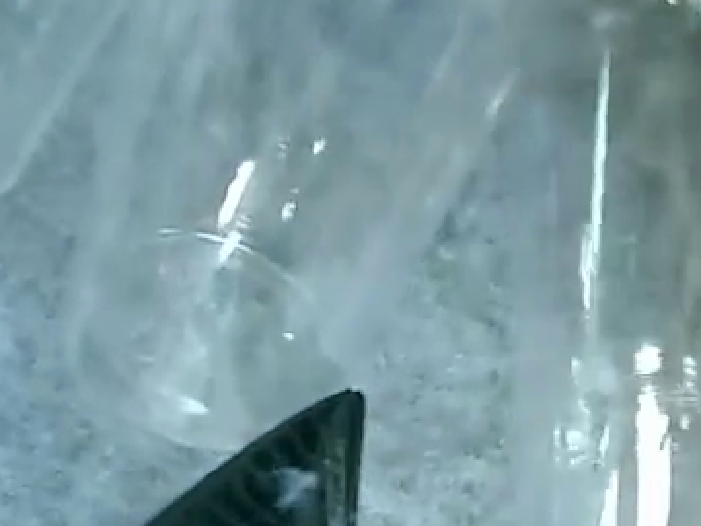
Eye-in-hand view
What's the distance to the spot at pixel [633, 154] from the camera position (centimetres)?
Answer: 13.0cm
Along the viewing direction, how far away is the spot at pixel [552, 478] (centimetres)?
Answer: 15.4cm
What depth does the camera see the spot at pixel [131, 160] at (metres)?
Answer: 0.139m
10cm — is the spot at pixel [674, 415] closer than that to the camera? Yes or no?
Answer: no
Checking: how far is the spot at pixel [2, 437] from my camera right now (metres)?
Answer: 0.162m
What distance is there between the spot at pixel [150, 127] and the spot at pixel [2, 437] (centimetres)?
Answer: 6.5cm
